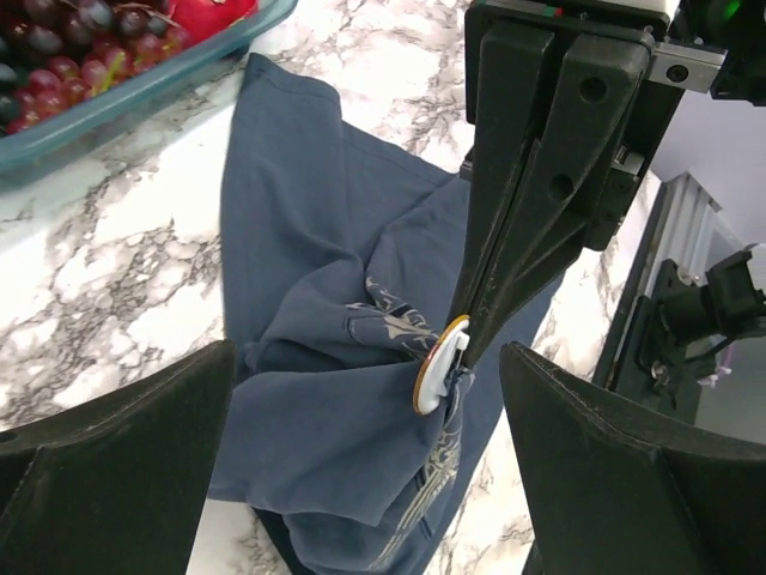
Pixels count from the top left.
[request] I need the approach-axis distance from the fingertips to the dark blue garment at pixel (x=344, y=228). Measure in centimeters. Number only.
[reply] 24
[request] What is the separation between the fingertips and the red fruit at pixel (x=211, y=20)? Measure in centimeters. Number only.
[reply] 34
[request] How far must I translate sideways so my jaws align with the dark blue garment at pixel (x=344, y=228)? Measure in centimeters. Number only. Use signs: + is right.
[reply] -3
